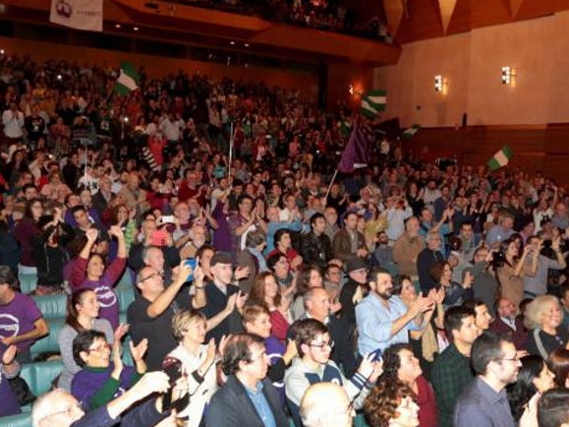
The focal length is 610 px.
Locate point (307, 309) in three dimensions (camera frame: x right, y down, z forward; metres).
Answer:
(0.19, 0.77, 4.90)

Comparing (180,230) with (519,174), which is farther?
(519,174)

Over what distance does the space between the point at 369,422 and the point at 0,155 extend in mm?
10736

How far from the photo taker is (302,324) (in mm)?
3587

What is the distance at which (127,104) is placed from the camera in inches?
686

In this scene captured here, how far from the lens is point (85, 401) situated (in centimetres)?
344

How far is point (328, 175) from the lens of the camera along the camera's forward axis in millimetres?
17531

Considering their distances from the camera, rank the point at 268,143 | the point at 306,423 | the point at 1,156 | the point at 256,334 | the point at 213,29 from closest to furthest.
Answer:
the point at 306,423, the point at 256,334, the point at 1,156, the point at 268,143, the point at 213,29

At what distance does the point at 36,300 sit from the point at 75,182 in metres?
5.40

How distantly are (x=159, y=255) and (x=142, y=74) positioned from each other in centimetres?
1715

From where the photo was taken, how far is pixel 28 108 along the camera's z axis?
14.8 m

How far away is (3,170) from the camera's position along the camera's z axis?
11.4 meters

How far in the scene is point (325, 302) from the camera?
449cm

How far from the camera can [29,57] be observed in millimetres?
21585

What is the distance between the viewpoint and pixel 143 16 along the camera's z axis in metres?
19.9

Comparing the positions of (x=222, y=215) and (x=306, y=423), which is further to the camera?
(x=222, y=215)

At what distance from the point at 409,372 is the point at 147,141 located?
1268cm

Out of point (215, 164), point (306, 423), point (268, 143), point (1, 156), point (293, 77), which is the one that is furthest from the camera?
point (293, 77)

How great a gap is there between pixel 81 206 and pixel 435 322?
4499mm

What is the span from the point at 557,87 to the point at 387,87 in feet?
29.1

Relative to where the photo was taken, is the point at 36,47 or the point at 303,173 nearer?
the point at 303,173

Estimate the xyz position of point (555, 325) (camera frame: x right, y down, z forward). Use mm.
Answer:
(1977, 812, 4323)

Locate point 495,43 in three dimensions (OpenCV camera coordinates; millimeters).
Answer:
(6656, -5310, 18978)
